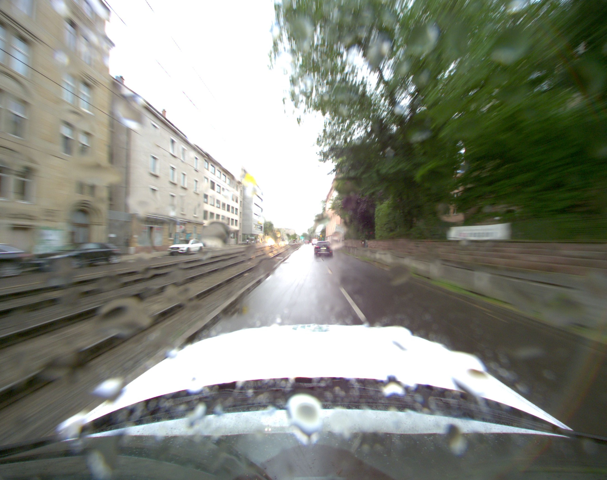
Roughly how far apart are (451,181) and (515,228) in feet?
21.1

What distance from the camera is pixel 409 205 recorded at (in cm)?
1518

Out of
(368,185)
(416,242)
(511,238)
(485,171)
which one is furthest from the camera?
(368,185)

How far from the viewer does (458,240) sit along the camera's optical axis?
9.46 meters

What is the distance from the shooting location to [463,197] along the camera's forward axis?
1013cm

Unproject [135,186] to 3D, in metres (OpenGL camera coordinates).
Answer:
(-16.39, 4.91, -21.59)

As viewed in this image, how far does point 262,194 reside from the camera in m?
78.5

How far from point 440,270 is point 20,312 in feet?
34.5

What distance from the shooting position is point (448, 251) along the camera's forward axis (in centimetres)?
1008

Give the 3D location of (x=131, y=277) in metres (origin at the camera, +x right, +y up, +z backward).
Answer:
(-6.96, -1.52, -8.98)

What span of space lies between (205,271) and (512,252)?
10959 mm

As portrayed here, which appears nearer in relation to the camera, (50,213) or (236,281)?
(236,281)

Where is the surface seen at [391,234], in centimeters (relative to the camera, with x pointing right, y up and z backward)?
(674, 32, -1828)

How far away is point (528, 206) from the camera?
708cm

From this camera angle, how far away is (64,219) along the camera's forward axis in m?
15.3

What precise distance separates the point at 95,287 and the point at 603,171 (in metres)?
14.2

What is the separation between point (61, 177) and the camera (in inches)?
594

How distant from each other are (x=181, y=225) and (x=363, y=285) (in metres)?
28.2

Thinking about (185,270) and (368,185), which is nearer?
(185,270)

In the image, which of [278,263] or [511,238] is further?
[278,263]

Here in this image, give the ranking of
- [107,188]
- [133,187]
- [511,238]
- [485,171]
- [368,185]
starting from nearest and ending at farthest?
[511,238]
[485,171]
[368,185]
[107,188]
[133,187]

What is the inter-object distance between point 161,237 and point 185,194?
24.7 feet

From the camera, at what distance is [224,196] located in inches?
1966
